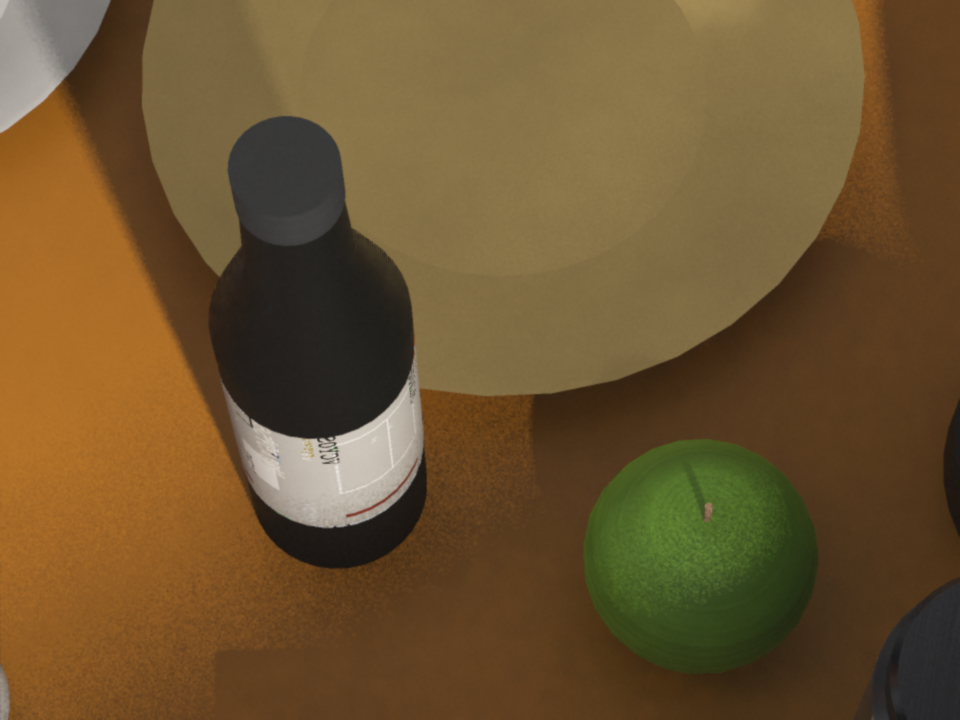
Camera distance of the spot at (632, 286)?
37.0 in
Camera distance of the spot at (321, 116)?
38.4 in
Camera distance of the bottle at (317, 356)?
30.3 in
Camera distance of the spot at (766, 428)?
36.6 in
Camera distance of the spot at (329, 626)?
35.5 in
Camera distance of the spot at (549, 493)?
36.2 in
